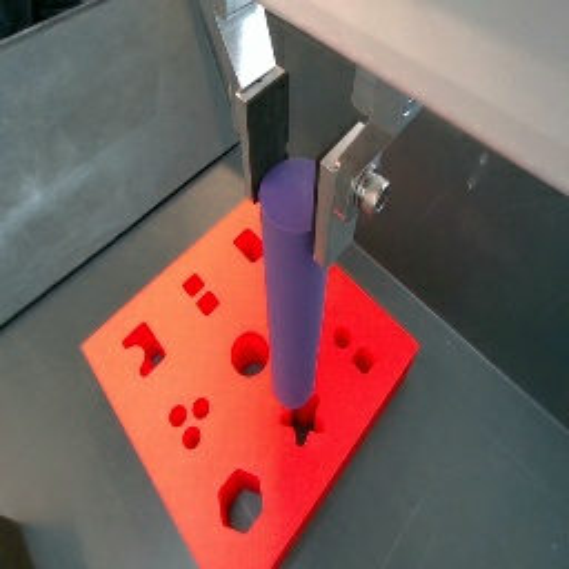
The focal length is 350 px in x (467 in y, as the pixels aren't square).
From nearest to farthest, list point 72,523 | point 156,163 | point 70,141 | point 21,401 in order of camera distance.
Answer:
point 72,523, point 21,401, point 70,141, point 156,163

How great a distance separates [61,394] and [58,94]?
27.5 cm

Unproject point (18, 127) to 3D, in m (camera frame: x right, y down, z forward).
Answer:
(-0.305, -0.138, 0.404)

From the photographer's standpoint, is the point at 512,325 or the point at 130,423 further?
the point at 512,325

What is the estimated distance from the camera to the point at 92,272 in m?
0.430

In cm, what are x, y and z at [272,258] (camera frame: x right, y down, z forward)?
(-0.3, -0.8, 15.1)

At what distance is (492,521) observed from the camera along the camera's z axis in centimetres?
29.5

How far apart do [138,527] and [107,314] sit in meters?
0.184

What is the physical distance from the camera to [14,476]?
0.320m

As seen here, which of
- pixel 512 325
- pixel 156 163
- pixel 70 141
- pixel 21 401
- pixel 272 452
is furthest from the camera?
pixel 156 163

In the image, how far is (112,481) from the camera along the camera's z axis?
317 millimetres

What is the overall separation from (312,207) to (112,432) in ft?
0.969

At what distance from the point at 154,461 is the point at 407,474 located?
222 mm

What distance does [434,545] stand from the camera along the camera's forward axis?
0.943ft

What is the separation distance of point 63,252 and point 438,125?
1.428ft

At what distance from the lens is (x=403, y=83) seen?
0.072 meters

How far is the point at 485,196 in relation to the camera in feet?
1.028

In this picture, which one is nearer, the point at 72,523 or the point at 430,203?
the point at 72,523

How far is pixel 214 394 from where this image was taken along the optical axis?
0.302m

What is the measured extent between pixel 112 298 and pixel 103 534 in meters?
0.193

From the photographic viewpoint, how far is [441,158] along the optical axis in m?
0.332

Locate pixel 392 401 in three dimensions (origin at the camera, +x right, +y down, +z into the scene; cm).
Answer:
(11.4, 8.8, 34.5)
